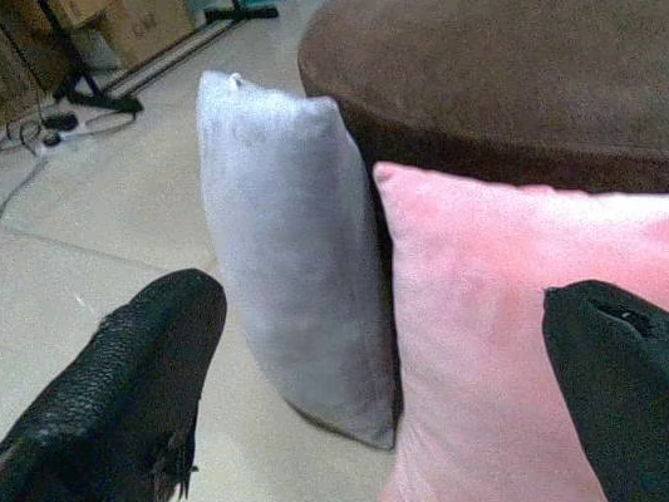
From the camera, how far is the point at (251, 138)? ~427 millimeters.
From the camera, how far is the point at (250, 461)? ~645 millimeters.
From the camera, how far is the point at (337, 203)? ~437 millimeters.
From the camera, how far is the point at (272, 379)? ~598 millimeters.
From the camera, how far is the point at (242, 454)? ~654 millimeters.
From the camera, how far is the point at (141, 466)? ~69 millimeters.
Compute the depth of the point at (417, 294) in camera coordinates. ~393 millimeters.
